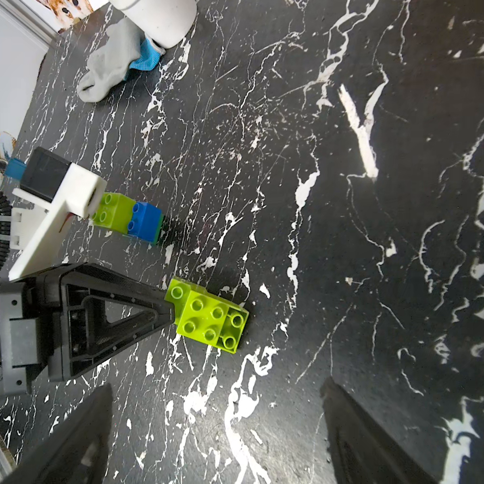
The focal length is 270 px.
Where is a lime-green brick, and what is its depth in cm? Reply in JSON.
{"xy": [209, 320], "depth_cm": 19.9}
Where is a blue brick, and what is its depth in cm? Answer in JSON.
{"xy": [145, 224], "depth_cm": 25.6}
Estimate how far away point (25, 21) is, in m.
0.653
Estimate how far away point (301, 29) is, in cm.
25.0
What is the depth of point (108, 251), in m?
0.340
